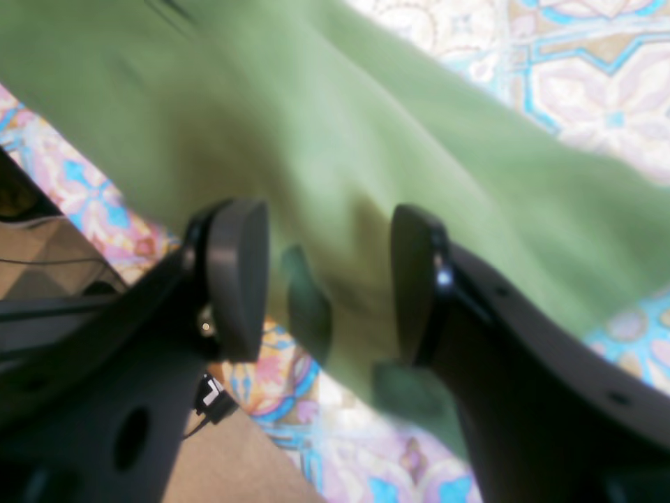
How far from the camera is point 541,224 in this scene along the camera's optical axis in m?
0.161

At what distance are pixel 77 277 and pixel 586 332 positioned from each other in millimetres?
1264

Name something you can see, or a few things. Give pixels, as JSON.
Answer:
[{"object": "t-shirt", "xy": [296, 140]}]

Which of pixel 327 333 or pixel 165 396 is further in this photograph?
pixel 327 333

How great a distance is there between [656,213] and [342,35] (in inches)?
6.42

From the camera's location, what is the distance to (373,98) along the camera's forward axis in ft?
0.566

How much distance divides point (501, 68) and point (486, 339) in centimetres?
16.3

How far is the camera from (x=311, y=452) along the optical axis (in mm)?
192

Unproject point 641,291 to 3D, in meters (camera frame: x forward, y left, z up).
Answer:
(0.165, -0.129, -0.017)

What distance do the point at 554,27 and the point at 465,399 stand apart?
188 mm

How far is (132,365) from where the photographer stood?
0.211ft

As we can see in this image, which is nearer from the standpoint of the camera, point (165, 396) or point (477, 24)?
point (165, 396)

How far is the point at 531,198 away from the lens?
163 mm

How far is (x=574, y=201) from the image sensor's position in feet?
0.525

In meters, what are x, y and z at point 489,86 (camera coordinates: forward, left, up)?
(0.183, -0.073, 0.078)

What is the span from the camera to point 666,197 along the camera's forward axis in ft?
0.553

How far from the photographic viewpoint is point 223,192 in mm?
182

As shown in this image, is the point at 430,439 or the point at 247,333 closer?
the point at 247,333
